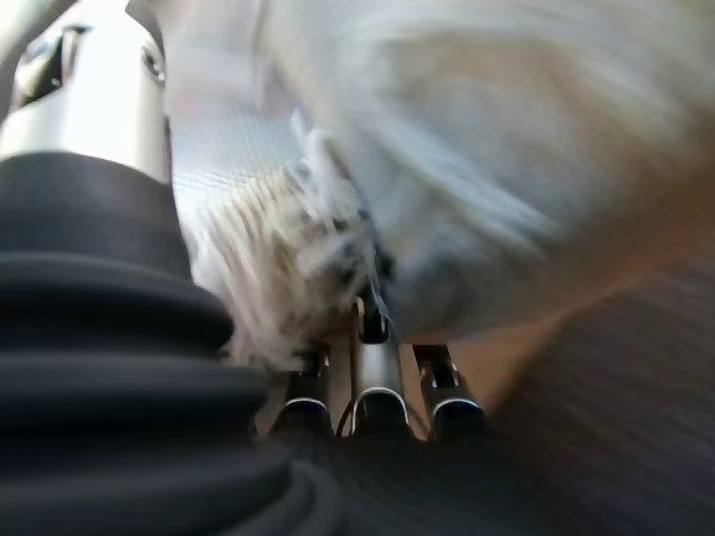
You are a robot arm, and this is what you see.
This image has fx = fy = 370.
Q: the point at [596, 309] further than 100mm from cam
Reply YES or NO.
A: YES
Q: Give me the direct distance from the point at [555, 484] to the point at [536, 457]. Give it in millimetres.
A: The vector from the point at [555, 484] to the point at [536, 457] has a length of 17mm.
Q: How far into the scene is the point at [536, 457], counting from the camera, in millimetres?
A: The image puts the point at [536, 457] at a depth of 245mm.
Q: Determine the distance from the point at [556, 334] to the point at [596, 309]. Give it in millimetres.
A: Taking depth into account, the point at [556, 334] and the point at [596, 309] are 28mm apart.
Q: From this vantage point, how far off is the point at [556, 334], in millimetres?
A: The range from the camera to the point at [556, 334] is 260mm.
